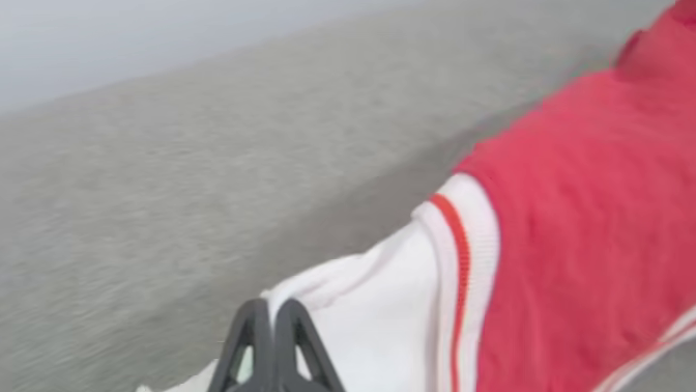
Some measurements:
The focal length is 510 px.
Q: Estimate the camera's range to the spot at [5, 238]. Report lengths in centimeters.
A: I'd estimate 20.9 centimeters.
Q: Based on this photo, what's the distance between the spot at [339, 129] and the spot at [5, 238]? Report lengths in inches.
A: Straight line: 7.0 inches.
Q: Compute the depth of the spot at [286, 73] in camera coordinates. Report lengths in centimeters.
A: It's roughly 31.6 centimeters from the lens.
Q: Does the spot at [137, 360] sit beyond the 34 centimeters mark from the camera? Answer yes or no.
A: no
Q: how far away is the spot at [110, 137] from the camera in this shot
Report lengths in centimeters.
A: That's 25.7 centimeters.
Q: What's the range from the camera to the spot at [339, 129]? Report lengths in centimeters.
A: It's about 29.0 centimeters away.
